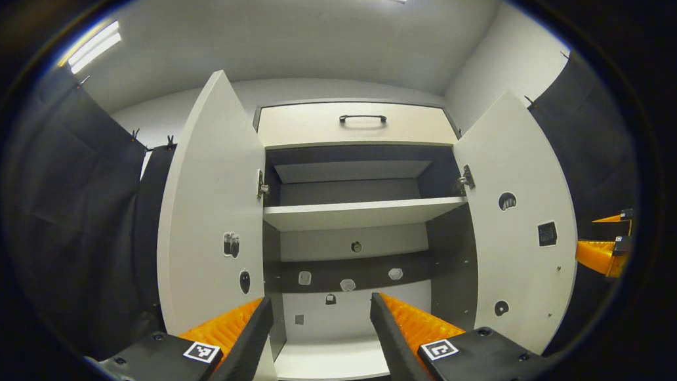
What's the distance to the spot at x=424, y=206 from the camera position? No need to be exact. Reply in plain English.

The depth of the spot at x=424, y=206 is 0.49 m.

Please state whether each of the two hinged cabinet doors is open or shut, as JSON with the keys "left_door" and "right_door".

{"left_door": "open", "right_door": "open"}

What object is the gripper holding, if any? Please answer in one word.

Nothing

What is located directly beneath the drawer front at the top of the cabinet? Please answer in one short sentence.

An open compartment with a white shelf board is directly beneath the drawer front.

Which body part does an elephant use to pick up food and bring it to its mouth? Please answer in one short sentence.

An elephant uses its trunk to pick up food and bring it to its mouth.

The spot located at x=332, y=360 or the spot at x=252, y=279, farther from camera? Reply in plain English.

Of the spot located at x=332, y=360 and the spot at x=252, y=279, the one farther from the camera is the spot located at x=332, y=360.

